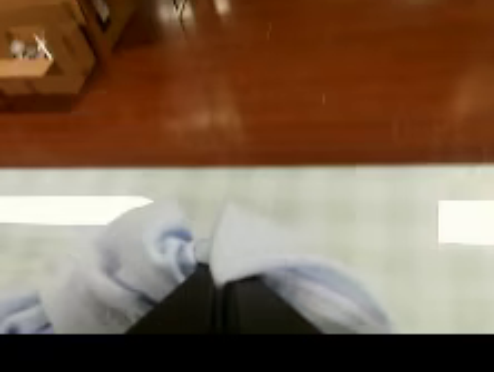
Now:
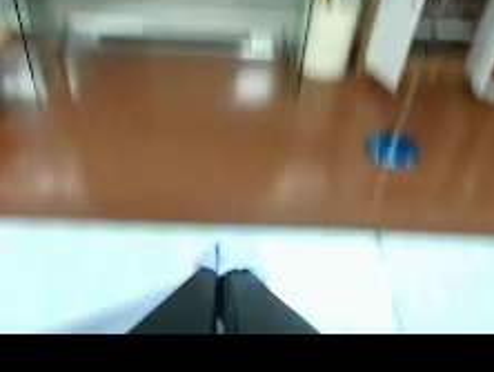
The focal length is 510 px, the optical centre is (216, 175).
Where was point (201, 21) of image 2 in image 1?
out of view
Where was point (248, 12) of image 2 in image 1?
out of view
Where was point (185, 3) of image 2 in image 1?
out of view
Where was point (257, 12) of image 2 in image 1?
out of view
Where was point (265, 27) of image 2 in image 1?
out of view
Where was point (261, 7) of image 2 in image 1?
out of view
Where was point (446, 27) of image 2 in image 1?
out of view
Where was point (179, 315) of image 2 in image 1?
on the gripper
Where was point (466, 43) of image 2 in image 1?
out of view
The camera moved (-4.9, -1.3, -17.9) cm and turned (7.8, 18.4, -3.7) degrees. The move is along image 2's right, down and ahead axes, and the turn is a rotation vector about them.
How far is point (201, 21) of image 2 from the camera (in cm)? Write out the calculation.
In image 1: out of view, so can't triangulate
Depth ≈ 106.4 cm
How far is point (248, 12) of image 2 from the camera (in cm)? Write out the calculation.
In image 1: out of view, so can't triangulate
Depth ≈ 104.6 cm
